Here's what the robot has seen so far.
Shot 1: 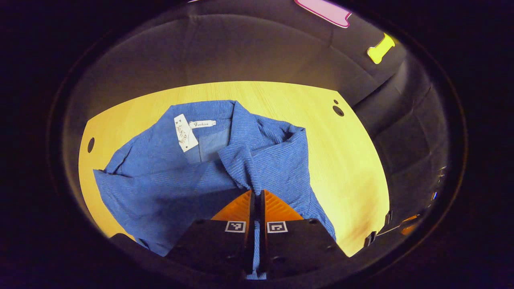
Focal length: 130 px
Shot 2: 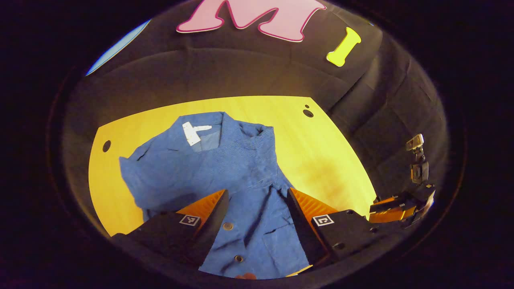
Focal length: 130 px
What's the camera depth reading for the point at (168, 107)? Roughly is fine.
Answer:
about 36 centimeters
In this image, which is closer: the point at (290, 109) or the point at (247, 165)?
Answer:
the point at (247, 165)
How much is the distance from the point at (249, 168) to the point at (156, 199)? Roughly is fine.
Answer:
about 26 centimeters
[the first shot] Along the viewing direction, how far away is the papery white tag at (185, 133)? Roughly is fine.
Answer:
about 21 centimeters
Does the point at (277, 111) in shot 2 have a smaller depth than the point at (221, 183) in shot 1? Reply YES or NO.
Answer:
NO
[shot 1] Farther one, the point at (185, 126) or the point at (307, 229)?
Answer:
the point at (185, 126)
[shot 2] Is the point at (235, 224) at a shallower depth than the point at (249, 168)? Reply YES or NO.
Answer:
YES
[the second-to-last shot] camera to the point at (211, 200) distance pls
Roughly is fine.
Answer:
about 16 centimeters
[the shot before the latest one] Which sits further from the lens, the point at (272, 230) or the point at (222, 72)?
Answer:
the point at (222, 72)
